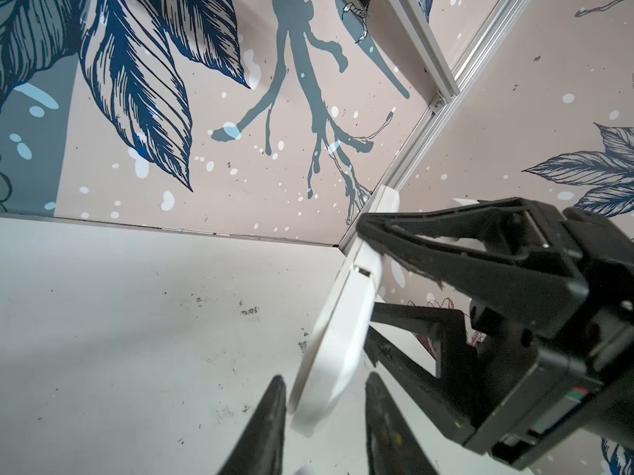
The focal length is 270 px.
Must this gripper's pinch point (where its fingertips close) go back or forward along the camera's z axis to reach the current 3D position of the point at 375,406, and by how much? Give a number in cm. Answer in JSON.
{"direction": "back", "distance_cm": 1.8}

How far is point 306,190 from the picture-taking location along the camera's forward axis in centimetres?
54.7

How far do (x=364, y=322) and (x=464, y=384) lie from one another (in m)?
0.083

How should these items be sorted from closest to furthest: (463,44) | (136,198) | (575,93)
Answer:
(136,198) → (575,93) → (463,44)

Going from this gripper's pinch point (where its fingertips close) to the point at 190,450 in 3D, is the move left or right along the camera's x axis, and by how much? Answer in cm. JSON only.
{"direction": "left", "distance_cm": 9.6}

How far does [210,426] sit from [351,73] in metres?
0.482

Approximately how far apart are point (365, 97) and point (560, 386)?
49.4 cm

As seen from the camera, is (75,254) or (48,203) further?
(48,203)

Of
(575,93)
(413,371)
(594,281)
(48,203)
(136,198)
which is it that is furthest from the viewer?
(575,93)

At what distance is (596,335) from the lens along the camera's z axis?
88 millimetres

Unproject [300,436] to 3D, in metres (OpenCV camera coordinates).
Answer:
(-0.015, 0.175, 0.256)

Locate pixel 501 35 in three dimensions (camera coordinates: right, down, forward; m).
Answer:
(0.379, -0.390, 0.530)

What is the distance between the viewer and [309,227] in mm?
620

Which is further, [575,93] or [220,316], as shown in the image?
[575,93]

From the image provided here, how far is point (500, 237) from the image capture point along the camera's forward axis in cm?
11.6

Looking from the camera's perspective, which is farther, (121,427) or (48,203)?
(48,203)

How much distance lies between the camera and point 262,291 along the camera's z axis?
0.389 metres

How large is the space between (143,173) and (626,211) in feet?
2.326

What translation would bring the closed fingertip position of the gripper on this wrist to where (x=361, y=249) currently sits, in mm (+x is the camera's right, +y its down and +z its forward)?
(17, -44, 19)

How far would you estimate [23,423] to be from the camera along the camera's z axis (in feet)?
0.559

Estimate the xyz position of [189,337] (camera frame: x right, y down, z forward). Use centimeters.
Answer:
(-12.7, 9.3, 27.4)

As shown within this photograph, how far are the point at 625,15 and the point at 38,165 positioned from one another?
851 mm

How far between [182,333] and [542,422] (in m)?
0.279

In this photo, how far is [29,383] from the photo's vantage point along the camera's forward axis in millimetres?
186

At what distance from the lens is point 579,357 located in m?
0.089

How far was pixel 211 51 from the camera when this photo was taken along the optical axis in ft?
1.056

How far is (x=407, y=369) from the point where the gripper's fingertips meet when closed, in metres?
0.059
